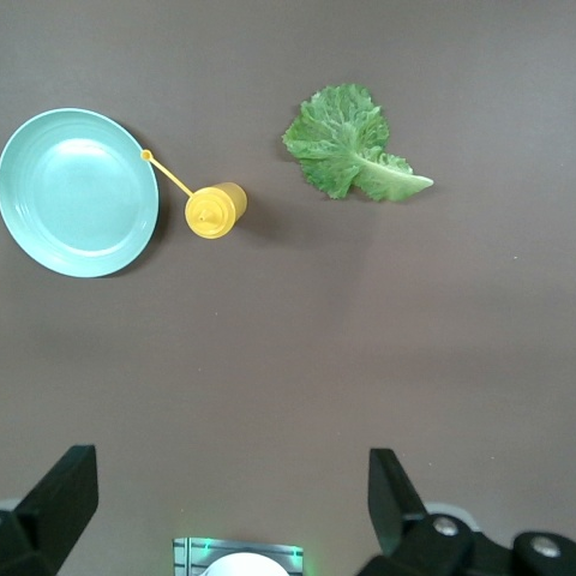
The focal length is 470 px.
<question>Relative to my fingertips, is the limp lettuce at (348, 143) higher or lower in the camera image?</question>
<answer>higher</answer>
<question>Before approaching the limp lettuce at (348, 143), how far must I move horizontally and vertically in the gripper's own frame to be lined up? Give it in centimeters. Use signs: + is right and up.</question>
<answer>[10.6, 18.3]</answer>
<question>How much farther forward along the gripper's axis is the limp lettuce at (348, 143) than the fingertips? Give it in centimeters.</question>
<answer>38.6</answer>
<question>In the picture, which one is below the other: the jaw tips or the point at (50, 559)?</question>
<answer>the point at (50, 559)</answer>
